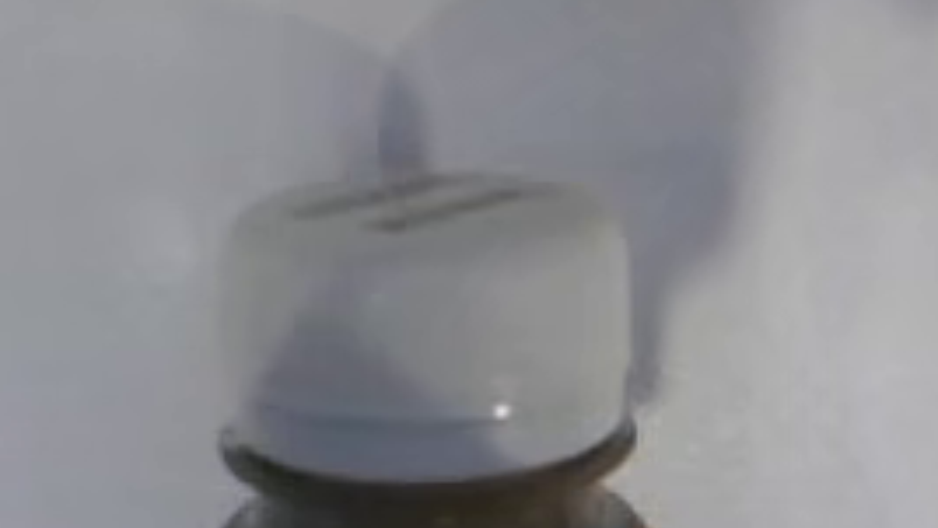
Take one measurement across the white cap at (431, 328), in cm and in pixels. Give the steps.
Physical size ≈ 3.1 cm
Edges: (225, 328), (628, 328)
Apparent size = 628 - 225 = 403 px
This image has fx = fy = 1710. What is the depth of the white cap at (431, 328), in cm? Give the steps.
Depth = focal length · physical size / apparent size = 1710 · 3.1 / 403 = 13.2 cm
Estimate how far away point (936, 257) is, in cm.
15.7
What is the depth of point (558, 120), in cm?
15.2
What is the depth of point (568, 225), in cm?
13.0
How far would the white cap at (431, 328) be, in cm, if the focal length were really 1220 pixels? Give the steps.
Depth = focal length · physical size / apparent size = 1220 · 3.1 / 403 = 9.4 cm
